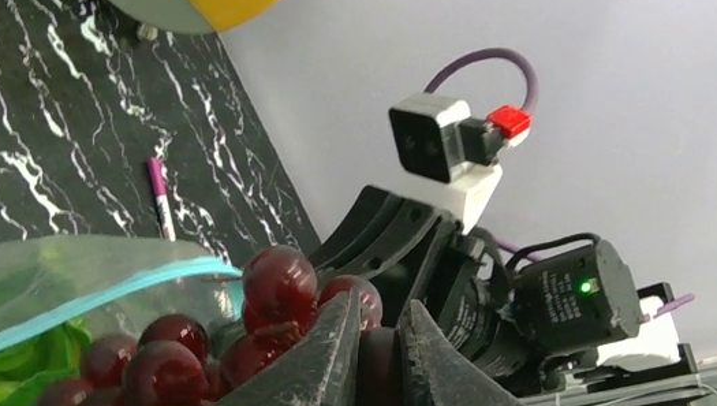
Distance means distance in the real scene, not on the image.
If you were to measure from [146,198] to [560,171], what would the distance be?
1.735 feet

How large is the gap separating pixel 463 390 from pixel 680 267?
2.747 ft

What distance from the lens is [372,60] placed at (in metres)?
0.83

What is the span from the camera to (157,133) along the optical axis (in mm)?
660

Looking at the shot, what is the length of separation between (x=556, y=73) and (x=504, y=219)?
21.5 cm

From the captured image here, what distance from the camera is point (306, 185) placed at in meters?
0.90

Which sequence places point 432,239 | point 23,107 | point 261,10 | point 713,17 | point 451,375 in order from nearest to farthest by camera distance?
point 451,375, point 432,239, point 23,107, point 261,10, point 713,17

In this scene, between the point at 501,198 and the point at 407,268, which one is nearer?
the point at 407,268

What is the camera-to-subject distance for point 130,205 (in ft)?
1.93

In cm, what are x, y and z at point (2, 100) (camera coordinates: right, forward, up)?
(-29.3, 50.2, 8.4)

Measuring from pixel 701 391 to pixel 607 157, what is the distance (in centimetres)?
34.5

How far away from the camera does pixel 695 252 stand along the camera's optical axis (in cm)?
78.2

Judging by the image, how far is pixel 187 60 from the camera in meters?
0.75

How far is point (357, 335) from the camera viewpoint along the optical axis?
0.392 ft

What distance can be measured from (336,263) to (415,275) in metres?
0.04

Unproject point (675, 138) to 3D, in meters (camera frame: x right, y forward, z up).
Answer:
(0.410, 0.744, 0.083)

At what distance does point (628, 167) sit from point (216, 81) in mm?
559

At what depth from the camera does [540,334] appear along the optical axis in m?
0.32

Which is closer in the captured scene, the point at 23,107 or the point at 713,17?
the point at 23,107

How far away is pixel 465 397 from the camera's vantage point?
0.08m

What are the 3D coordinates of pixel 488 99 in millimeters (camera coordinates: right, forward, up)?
(176, 796, 140)

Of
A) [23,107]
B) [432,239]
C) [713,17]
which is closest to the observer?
[432,239]

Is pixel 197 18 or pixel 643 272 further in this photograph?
pixel 643 272
